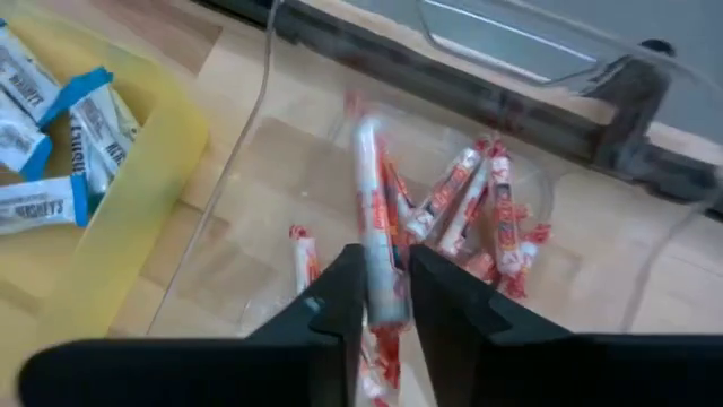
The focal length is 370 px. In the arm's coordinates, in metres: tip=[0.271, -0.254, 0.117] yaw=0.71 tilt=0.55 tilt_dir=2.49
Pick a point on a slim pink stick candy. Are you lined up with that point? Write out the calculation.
Slim pink stick candy: at (373, 192)
Spot straight below the gripper: (394, 263)
Offset right in the picture ≈ -0.007 m
Offset up in the picture ≈ 0.023 m
Picture right, in the arm's axes = (cos(yaw), sin(yaw)) = (cos(0.71), sin(0.71)) = (0.758, 0.652)
Picture up, in the arm's axes = (-sin(yaw), cos(yaw)) = (-0.652, 0.758)
Move = offset right * picture right + offset up * picture up = -0.007 * (0.758, 0.652) + 0.023 * (-0.652, 0.758) = (-0.020, 0.013) m
Target = tip + move = (0.271, -0.254) + (-0.020, 0.013) = (0.251, -0.241) m
Distance to move = sqrt((-0.020)^2 + 0.013^2) = 0.024 m
Lined up (within 0.02 m)? 0.024 >= 0.02, so no
